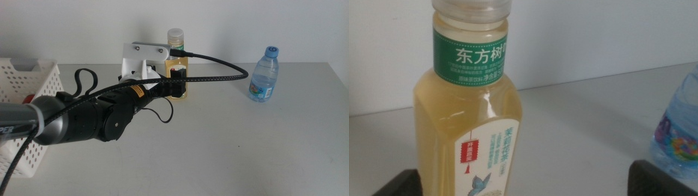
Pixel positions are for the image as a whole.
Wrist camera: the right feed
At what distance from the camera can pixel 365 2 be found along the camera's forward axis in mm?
310

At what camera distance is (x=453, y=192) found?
0.23 m

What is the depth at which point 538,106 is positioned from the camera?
0.46m

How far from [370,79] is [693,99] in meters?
0.32

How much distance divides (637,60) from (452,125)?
390mm

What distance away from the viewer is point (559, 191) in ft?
1.13

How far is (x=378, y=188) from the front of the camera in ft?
1.02

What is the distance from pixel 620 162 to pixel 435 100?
0.854 feet

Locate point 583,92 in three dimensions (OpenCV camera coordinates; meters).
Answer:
(0.089, -0.008, 0.503)

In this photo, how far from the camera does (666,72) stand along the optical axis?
0.59 meters

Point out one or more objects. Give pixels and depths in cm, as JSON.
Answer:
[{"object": "tea bottle", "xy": [467, 117], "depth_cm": 20.1}]

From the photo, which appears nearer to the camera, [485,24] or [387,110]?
[485,24]

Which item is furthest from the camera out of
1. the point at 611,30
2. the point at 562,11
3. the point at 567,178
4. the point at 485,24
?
the point at 611,30

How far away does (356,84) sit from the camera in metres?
0.35

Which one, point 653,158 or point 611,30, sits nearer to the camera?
point 653,158

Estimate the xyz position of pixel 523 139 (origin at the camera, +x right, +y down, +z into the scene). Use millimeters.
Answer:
(0, 49, 401)

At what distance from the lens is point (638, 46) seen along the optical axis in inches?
19.59

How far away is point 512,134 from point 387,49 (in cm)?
19.0
